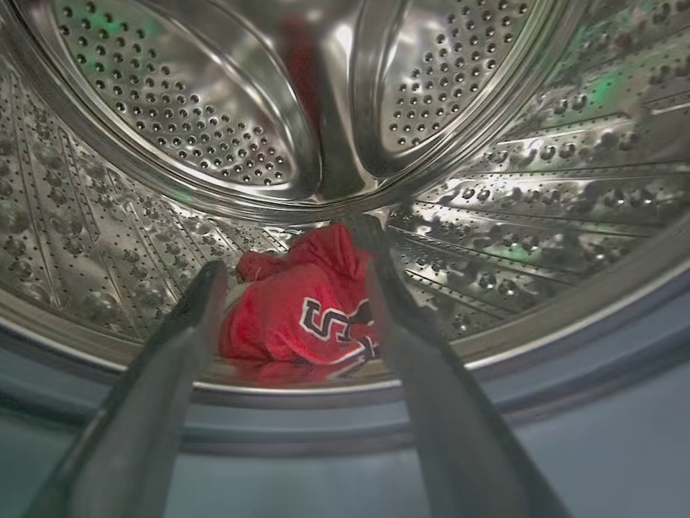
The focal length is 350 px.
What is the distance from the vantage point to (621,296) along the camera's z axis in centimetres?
16.3

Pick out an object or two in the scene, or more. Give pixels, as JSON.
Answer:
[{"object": "red jersey", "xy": [305, 316]}]

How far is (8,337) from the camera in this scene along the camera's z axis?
107mm

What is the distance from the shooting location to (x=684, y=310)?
0.16m

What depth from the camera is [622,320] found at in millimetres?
159

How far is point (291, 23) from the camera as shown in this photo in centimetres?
32.3

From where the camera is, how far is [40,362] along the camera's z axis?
0.11 metres

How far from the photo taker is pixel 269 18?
31.6 centimetres

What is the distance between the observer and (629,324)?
0.516ft
